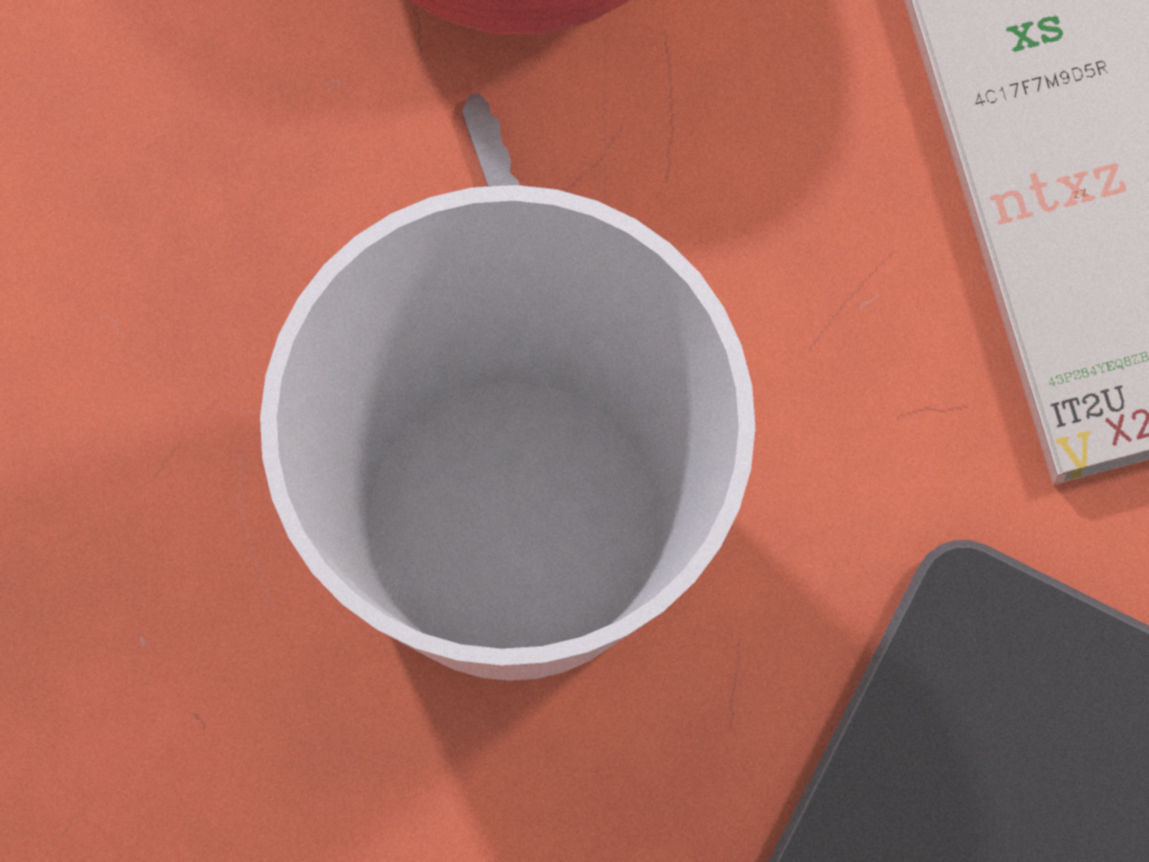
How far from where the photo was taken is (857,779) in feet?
2.98

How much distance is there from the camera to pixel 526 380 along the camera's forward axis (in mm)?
931

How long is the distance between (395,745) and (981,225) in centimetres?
15.9

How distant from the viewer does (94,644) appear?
923 mm

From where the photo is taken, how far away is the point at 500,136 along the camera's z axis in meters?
0.94

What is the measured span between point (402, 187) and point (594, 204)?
0.10 m

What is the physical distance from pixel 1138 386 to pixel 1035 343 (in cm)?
2.3

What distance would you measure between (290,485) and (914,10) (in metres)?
0.18

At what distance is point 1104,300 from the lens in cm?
93.0

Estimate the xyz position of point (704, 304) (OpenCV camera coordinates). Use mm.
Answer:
(24, -24, 851)

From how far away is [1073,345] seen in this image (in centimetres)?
92.8

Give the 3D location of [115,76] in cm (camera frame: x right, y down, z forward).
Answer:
(-9.5, -7.4, 95.2)

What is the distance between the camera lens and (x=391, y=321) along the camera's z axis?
34.89 inches

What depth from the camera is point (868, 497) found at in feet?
3.05

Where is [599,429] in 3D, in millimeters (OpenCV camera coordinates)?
(5, 0, 929)

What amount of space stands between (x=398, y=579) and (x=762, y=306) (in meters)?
0.09

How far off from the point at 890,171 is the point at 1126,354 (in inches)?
2.48

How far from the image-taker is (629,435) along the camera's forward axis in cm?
92.7
